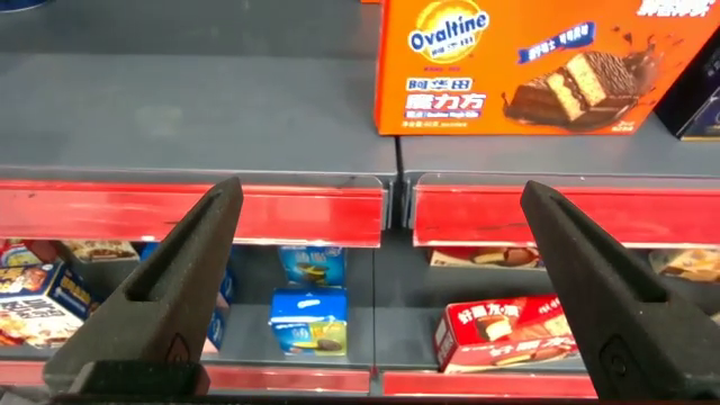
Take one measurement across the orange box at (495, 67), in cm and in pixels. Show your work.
Real size ≈ 18.1 cm
Edge pixels: (378, 67), (686, 67)
Size in pixels = 686 - 378 = 308 px
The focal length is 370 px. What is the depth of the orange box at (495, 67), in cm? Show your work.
Depth = focal length × real size / size in pixels = 370 × 18.1 / 308 = 21.7 cm
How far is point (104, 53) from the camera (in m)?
0.330
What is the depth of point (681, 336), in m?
0.070
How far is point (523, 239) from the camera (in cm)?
24.5
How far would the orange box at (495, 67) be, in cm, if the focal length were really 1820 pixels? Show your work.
Depth = focal length × real size / size in pixels = 1820 × 18.1 / 308 = 107.0 cm
